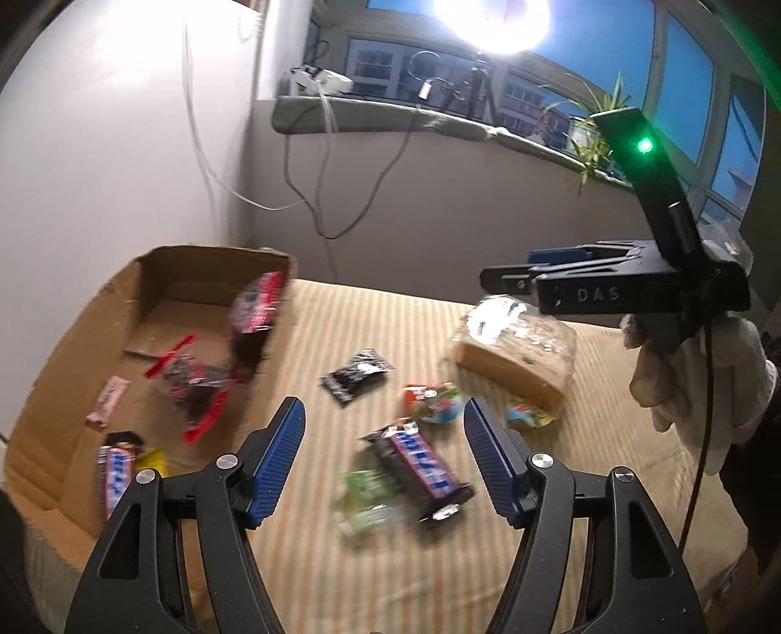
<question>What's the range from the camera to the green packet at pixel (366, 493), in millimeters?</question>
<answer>160 millimeters</answer>
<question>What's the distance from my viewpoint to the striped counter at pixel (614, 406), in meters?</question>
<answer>0.241 meters</answer>
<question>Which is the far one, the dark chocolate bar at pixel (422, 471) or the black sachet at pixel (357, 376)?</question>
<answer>the black sachet</answer>
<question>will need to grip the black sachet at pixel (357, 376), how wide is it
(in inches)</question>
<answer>1.0 inches</answer>
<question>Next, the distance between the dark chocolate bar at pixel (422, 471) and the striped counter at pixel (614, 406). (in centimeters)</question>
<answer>23.4 centimeters</answer>
